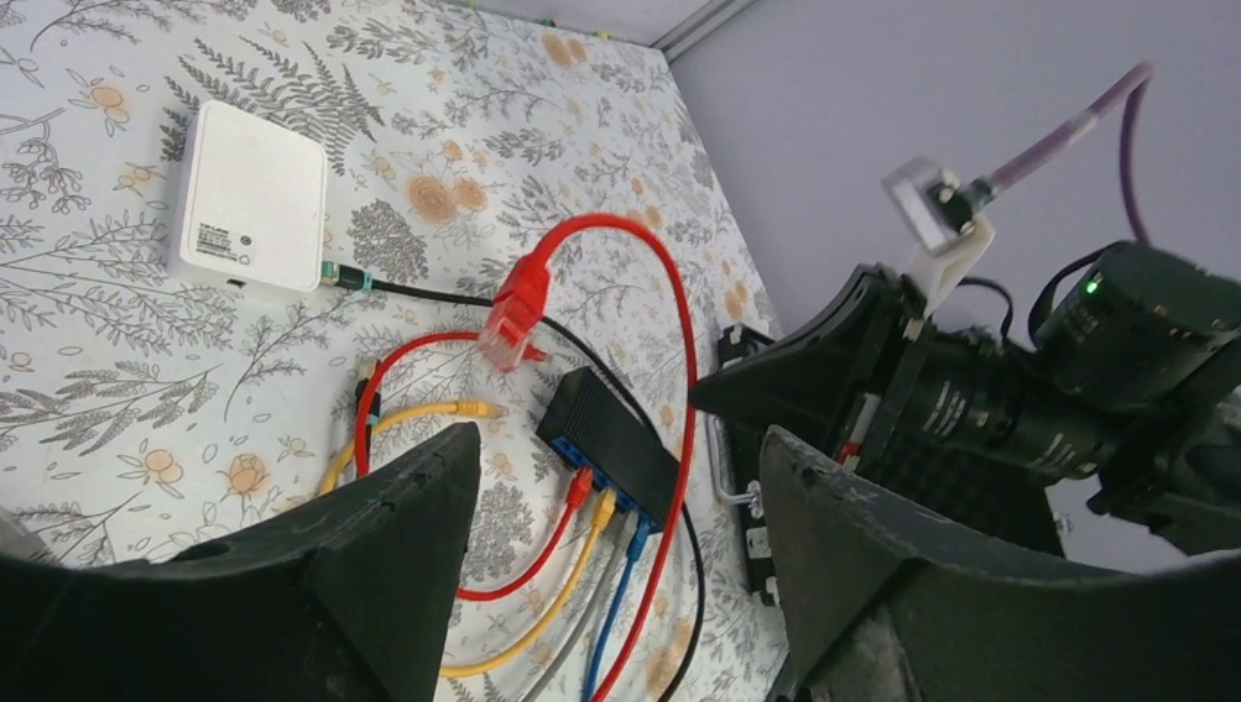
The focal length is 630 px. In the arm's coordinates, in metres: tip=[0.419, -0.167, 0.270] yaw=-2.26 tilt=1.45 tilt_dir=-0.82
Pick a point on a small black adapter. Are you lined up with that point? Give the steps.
Small black adapter: pixel (591, 430)
Where the gripper would land if lowered vertically: (229, 575)
Gap right in the image ≈ 0.212 m
Gap up in the image ≈ 0.134 m
Image right, in the arm's axes = (cos(yaw), sin(yaw)) = (cos(-2.26), sin(-2.26)) = (-0.636, -0.772)
Image up, in the arm's axes = (-sin(yaw), cos(yaw)) = (0.772, -0.636)
Move = gap right * image right + gap up * image up = 0.212 * (-0.636, -0.772) + 0.134 * (0.772, -0.636) = (-0.031, -0.249) m
Target = tip + move = (0.419, -0.167) + (-0.031, -0.249) = (0.388, -0.416) m
Distance to move = sqrt((-0.031)^2 + (-0.249)^2) = 0.251 m
Lined up (within 0.02 m)? 0.251 >= 0.02, so no
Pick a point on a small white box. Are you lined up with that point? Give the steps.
Small white box: pixel (248, 234)
Where the gripper would land if lowered vertically: (229, 575)
Gap right in the image ≈ -0.049 m (measured parallel to the ground, though from here the point appears right of the landing spot)
Gap up in the image ≈ 0.166 m
Image right, in the arm's axes = (cos(yaw), sin(yaw)) = (cos(-2.26), sin(-2.26)) = (-0.636, -0.772)
Image up, in the arm's axes = (-sin(yaw), cos(yaw)) = (0.772, -0.636)
Move = gap right * image right + gap up * image up = -0.049 * (-0.636, -0.772) + 0.166 * (0.772, -0.636) = (0.159, -0.068) m
Target = tip + move = (0.419, -0.167) + (0.159, -0.068) = (0.578, -0.235) m
Distance to move = sqrt(0.159^2 + (-0.068)^2) = 0.173 m
Lined up (within 0.02 m)? 0.173 >= 0.02, so no
